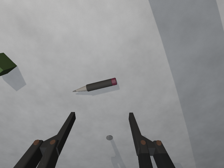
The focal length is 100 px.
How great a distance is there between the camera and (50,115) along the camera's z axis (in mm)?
266

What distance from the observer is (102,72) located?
220 millimetres

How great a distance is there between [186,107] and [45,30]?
0.353 metres

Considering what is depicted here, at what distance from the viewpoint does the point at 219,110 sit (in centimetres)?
26.9

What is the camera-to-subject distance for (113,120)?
276mm

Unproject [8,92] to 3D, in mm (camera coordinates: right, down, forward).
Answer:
(-236, 19, 235)

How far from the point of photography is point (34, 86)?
9.07 inches

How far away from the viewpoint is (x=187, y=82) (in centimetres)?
23.3

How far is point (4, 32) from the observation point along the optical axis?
184mm

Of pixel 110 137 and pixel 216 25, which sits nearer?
pixel 216 25

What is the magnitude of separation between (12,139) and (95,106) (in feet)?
0.903

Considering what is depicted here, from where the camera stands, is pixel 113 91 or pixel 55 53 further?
pixel 113 91

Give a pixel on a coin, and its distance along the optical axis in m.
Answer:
(109, 137), 0.302 m

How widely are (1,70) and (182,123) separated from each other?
42.9 centimetres

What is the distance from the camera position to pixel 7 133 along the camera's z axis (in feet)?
0.951

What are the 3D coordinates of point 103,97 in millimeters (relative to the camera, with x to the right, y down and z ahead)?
(-20, 32, 246)

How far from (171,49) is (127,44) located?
0.291ft

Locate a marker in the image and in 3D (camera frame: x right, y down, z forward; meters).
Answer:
(98, 85), at (-0.029, 0.003, 0.215)

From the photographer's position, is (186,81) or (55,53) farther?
(186,81)
